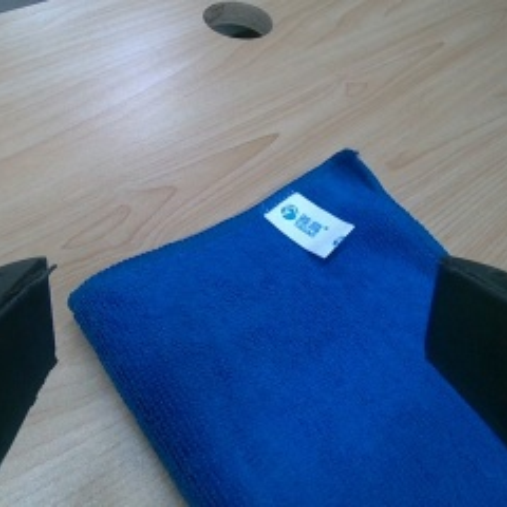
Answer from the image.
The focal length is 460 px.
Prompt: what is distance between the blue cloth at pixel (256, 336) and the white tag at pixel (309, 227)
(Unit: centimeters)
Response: Around 5.9 cm.

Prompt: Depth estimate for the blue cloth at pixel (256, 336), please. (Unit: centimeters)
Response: I'd estimate 17.9 cm.

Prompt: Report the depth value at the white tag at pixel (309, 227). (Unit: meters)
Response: Roughly 0.206 m from the viewpoint.

